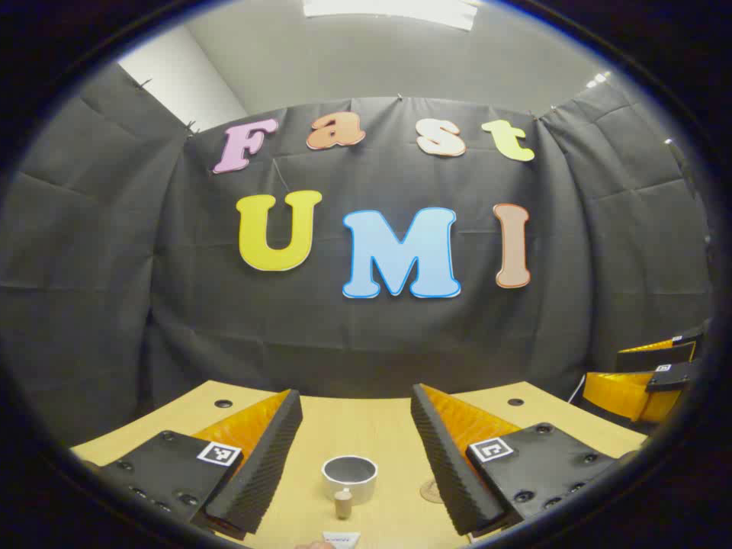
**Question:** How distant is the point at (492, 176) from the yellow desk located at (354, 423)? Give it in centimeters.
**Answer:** ~85.7 centimeters

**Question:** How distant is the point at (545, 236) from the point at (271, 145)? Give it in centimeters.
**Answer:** ~95.4 centimeters

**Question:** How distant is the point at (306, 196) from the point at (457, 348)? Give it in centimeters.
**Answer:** ~64.1 centimeters

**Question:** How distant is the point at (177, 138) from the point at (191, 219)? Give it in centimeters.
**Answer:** ~48.9 centimeters

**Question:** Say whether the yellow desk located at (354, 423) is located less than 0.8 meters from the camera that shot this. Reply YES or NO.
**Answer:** YES

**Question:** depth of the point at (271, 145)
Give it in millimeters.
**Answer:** About 670 millimeters.

